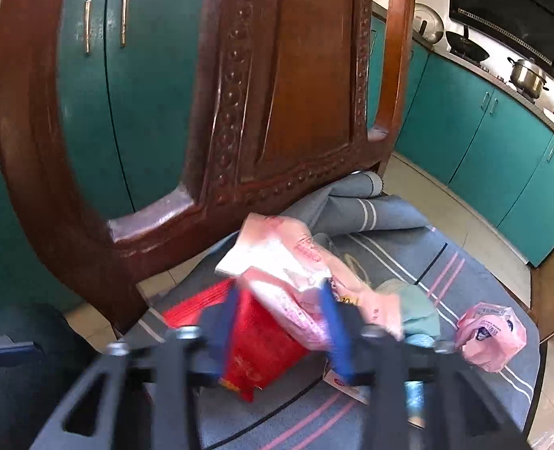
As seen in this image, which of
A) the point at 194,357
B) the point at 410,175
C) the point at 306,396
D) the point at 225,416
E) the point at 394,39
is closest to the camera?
the point at 194,357

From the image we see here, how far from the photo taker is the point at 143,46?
0.283 metres

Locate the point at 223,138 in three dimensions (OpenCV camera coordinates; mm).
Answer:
(-33, -53, 144)

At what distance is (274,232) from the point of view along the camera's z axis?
0.483 ft

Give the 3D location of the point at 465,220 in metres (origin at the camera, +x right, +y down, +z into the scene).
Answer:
(1.078, -0.024, 1.109)

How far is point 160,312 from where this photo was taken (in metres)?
0.159

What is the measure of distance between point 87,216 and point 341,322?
0.434 feet

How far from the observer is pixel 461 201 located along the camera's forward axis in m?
1.199

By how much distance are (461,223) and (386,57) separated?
1227 mm

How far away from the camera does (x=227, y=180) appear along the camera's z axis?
0.528 ft

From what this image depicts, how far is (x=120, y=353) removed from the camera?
0.206 ft

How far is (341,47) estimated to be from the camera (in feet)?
0.555

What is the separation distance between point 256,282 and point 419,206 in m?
1.249

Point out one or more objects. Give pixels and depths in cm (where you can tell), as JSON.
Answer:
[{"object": "tiled floor", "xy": [466, 219], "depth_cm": 111.1}, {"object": "black range hood", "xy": [510, 15]}, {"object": "wok", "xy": [466, 49]}, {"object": "pink-white wrapper", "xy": [286, 280], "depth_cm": 11.6}, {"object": "chair cushion", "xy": [333, 440]}, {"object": "carved wooden chair", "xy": [254, 95], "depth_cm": 14.2}]

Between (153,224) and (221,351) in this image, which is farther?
(153,224)

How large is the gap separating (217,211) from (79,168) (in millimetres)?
376

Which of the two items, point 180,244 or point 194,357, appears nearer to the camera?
point 194,357

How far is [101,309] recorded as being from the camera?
134 mm
